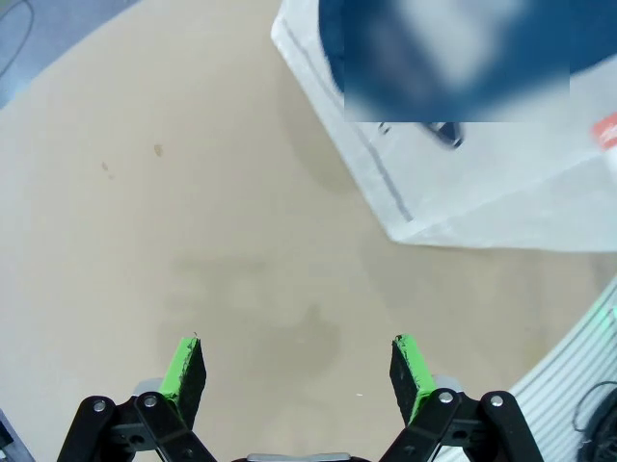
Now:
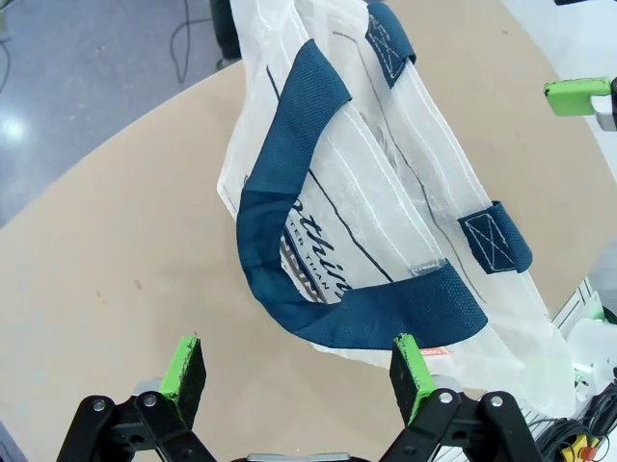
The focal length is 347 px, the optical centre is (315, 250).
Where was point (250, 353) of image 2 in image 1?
[297, 240]
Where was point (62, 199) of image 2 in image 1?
[73, 68]
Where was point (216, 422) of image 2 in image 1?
[243, 340]
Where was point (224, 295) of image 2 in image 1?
[266, 162]
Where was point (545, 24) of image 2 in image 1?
out of view
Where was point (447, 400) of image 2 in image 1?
on the gripper
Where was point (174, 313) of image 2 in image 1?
[198, 185]
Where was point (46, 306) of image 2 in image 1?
[36, 190]
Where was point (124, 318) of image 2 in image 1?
[131, 194]
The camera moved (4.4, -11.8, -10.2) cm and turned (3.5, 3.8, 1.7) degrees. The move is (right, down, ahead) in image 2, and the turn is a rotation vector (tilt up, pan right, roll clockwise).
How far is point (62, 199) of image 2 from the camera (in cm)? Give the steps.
Same point in image 1: (73, 68)
Lens distortion: too large to triangulate
Depth ≈ 39.5 cm
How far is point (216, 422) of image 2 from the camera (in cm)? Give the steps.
Same point in image 1: (243, 340)
Lens distortion: too large to triangulate
Depth ≈ 40.0 cm
